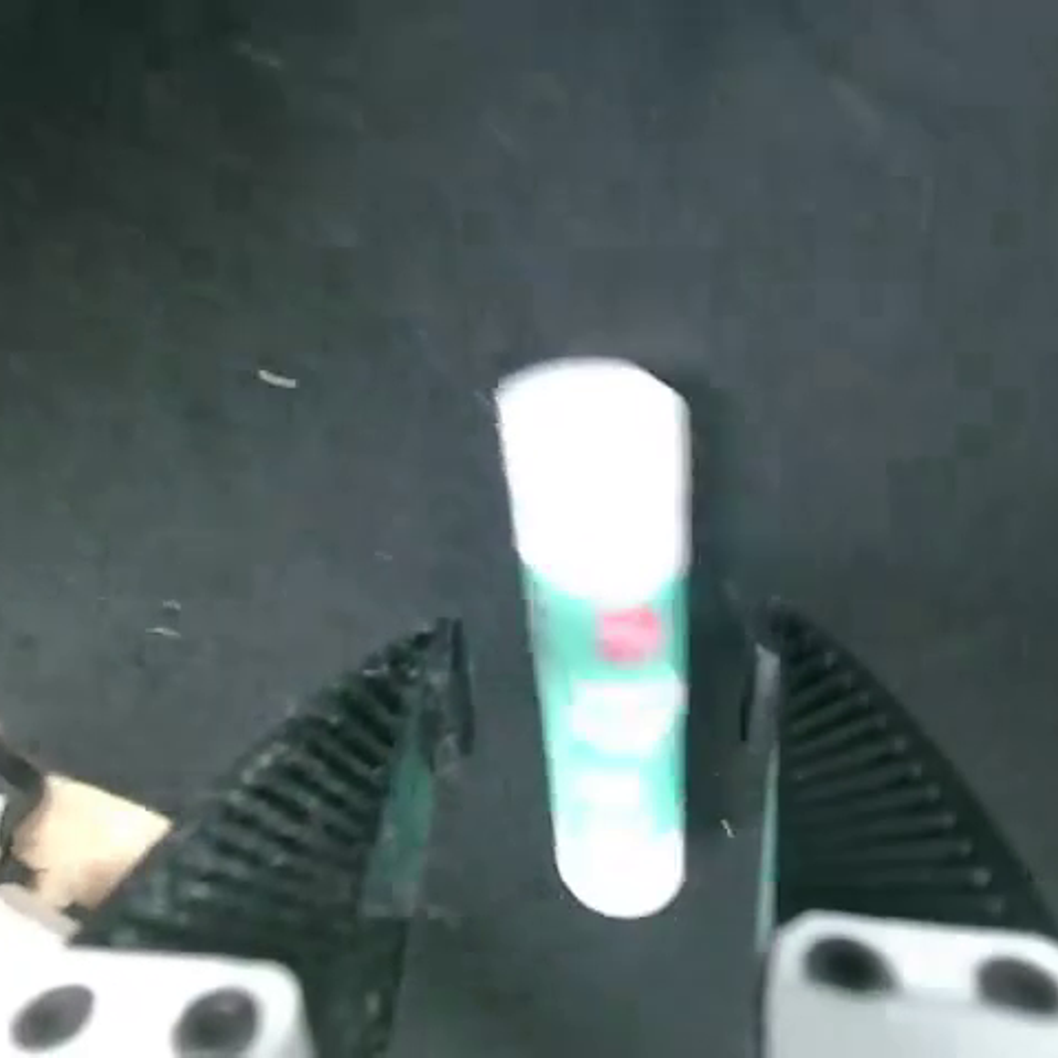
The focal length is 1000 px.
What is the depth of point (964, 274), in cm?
12.5
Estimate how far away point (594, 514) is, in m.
0.13
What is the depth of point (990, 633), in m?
0.15
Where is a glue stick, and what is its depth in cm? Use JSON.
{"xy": [596, 446], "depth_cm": 12.3}
